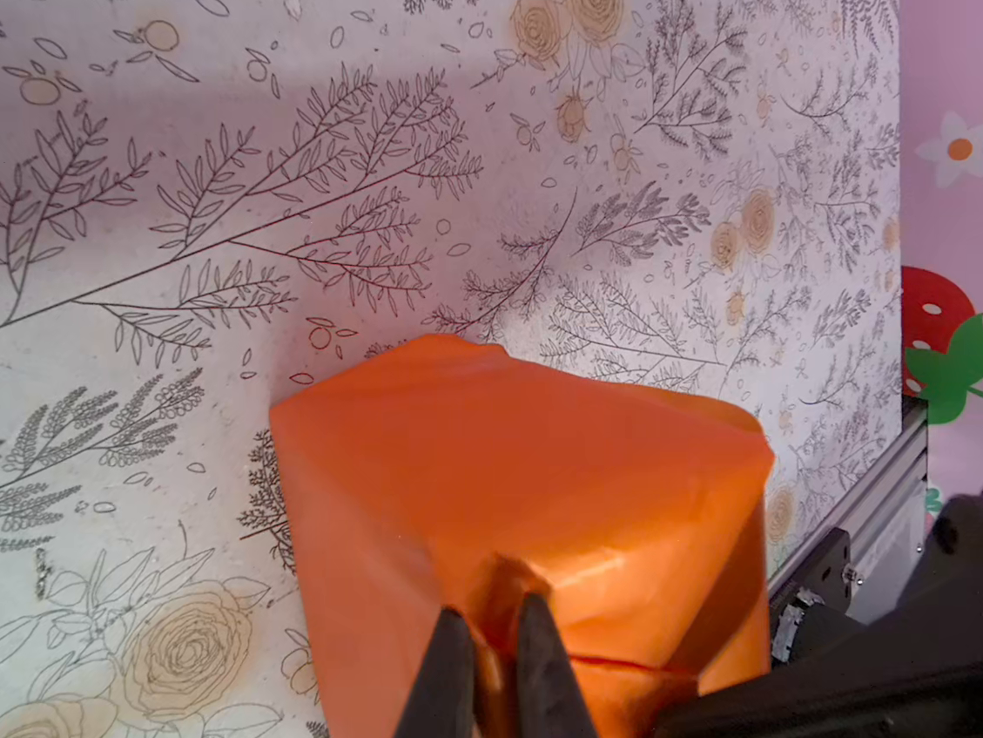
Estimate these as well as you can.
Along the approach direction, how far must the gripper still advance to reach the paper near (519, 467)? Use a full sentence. Measured along the approach axis, the fingertips are short of the paper near (519, 467) by 1.3 inches.
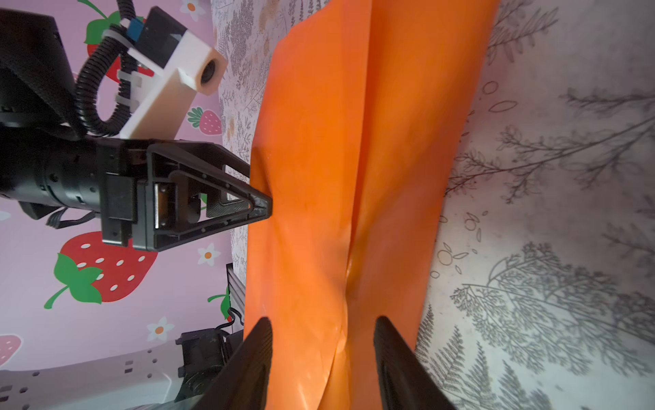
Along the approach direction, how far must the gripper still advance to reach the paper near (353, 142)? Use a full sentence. Measured along the approach axis, the fingertips are short of the paper near (353, 142) by 1.6 inches.
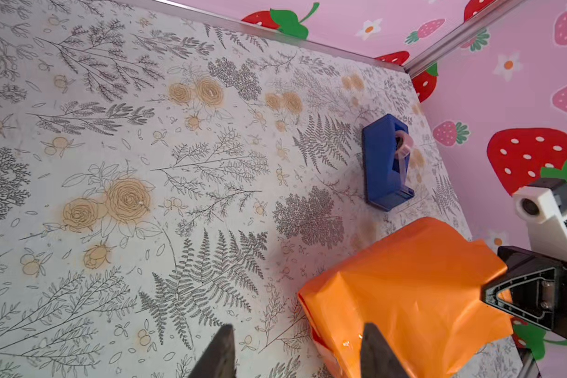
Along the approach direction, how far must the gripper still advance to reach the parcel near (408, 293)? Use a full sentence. Measured along the approach axis, the fingertips are short of the parcel near (408, 293) by 6.2 inches.
